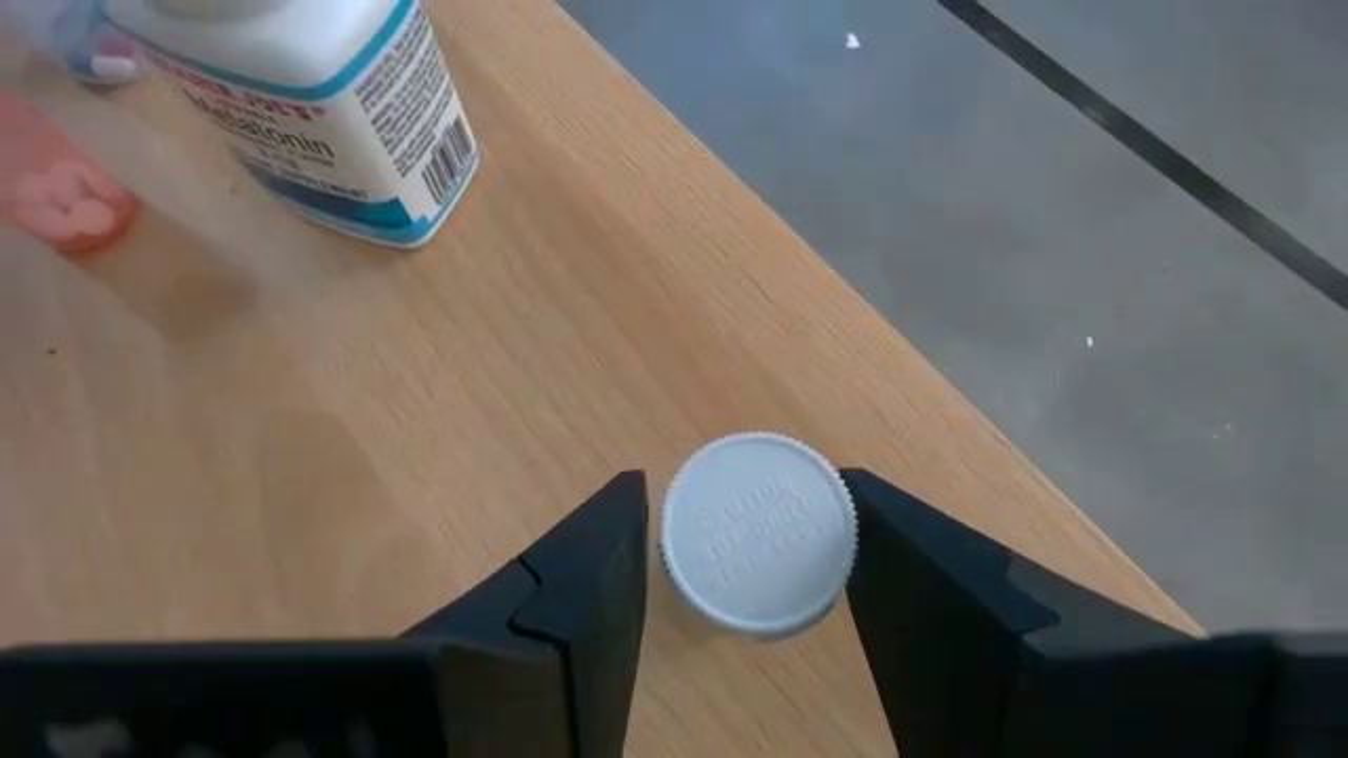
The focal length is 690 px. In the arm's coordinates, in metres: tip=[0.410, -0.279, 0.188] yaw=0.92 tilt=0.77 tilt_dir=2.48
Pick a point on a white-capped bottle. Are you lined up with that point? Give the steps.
White-capped bottle: pixel (761, 533)
Going straight down, the gripper lands at: (755, 498)
Error right in the image: about -0.003 m
Error up in the image: about -0.010 m
Image right, in the arm's axes = (cos(yaw), sin(yaw)) = (cos(0.92), sin(0.92)) = (0.606, 0.796)
Image up, in the arm's axes = (-sin(yaw), cos(yaw)) = (-0.796, 0.606)
Move = error right * image right + error up * image up = -0.003 * (0.606, 0.796) + (-0.010) * (-0.796, 0.606) = (0.006, -0.008) m
Target = tip + move = (0.410, -0.279) + (0.006, -0.008) = (0.416, -0.287) m
Length of the move = sqrt(0.006^2 + (-0.008)^2) = 0.010 m
Lined up (within 0.02 m)? 0.010 < 0.02, so yes
